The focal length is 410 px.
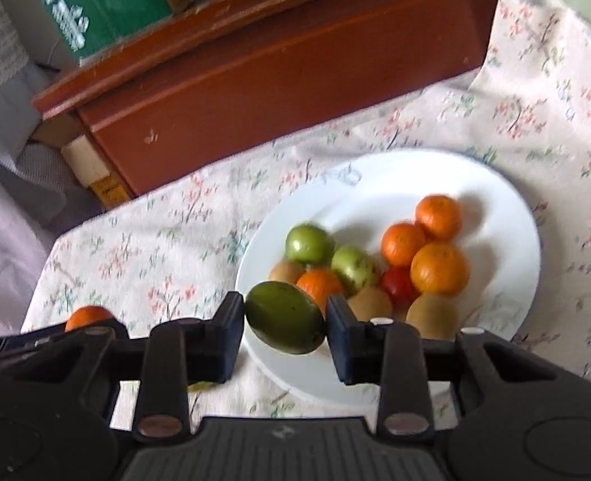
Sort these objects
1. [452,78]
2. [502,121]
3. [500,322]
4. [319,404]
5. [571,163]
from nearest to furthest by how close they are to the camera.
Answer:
[500,322] → [319,404] → [571,163] → [502,121] → [452,78]

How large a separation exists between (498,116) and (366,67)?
0.127 metres

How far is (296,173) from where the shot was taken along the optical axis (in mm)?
365

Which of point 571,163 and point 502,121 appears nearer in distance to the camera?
point 571,163

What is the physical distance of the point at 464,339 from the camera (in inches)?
3.39

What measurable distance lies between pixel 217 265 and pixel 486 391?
0.288 metres

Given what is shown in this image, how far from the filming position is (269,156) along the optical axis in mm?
398

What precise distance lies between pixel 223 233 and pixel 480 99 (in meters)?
0.259

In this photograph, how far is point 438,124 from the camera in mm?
347

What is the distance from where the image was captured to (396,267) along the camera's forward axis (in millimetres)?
252

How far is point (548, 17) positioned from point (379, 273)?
0.791ft

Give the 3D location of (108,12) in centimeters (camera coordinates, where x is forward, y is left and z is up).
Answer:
(29.0, 15.8, 19.0)

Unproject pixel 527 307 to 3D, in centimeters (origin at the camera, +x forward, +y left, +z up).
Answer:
(20.3, -12.7, -3.9)

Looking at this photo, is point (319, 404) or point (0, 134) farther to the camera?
point (0, 134)

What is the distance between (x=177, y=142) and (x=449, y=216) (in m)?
0.275

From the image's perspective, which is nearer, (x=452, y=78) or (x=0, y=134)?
(x=452, y=78)

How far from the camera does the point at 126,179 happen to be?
0.434 m

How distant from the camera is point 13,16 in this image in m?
0.589

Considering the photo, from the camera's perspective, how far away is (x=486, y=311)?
21.7cm

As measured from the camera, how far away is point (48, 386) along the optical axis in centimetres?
6.2

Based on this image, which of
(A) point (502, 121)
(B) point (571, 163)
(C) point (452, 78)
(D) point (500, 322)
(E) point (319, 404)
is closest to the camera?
(D) point (500, 322)

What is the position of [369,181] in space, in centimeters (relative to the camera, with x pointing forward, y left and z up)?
(32.3, -5.8, 4.6)

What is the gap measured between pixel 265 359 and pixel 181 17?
0.266 metres
